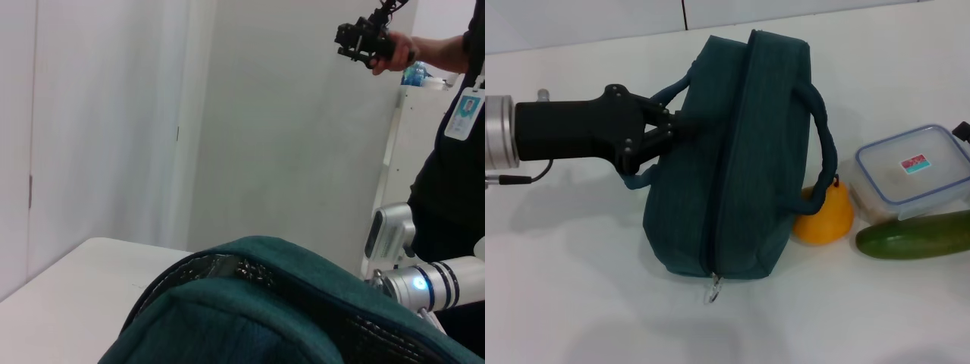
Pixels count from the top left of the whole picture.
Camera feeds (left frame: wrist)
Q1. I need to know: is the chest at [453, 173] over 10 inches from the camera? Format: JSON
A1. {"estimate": true}

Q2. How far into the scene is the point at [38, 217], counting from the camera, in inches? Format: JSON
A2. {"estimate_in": 24.3}

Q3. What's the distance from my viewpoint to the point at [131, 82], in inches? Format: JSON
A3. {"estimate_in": 34.3}

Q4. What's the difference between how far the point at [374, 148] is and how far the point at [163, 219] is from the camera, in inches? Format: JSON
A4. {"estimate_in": 12.7}

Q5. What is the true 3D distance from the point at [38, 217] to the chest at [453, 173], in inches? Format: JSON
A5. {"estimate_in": 27.4}

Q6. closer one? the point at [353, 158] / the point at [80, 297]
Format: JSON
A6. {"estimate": "point at [80, 297]"}

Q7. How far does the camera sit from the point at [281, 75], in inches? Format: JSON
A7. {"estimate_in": 62.6}

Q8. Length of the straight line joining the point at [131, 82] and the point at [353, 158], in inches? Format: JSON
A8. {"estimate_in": 39.2}

